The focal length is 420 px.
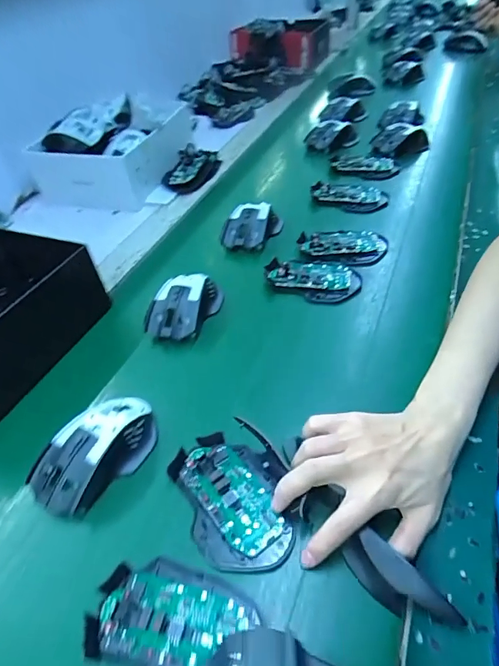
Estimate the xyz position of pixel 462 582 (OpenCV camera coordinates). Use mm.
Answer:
(145, 170, 279)

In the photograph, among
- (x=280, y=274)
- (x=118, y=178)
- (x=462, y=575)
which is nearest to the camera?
(x=462, y=575)

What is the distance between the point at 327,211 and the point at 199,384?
1.064 ft

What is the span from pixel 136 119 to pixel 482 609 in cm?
81.7

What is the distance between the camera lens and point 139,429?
37.1 cm

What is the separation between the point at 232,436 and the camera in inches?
21.40

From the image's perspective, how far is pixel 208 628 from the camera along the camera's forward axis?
0.27 metres

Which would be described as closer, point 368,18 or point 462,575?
point 462,575

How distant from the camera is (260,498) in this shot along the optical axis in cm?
32.8

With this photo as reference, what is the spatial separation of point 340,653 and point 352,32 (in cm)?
159.8

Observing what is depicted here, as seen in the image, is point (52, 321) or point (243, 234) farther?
point (243, 234)

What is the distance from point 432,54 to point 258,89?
0.50 metres

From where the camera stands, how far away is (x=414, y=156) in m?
0.74

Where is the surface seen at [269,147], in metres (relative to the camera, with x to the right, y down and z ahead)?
(0.042, -0.383, 0.890)

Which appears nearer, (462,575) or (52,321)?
(462,575)

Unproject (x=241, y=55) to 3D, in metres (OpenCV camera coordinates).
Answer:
(-0.021, -0.748, 1.168)

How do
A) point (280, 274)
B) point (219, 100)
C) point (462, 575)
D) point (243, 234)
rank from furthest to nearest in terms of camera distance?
1. point (219, 100)
2. point (243, 234)
3. point (280, 274)
4. point (462, 575)

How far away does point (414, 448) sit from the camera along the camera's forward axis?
309 millimetres

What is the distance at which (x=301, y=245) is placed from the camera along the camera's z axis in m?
0.57

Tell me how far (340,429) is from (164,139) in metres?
0.60

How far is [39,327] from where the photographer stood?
45.1 centimetres

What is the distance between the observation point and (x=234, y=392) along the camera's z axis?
54.1cm

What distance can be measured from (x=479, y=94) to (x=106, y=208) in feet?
2.79
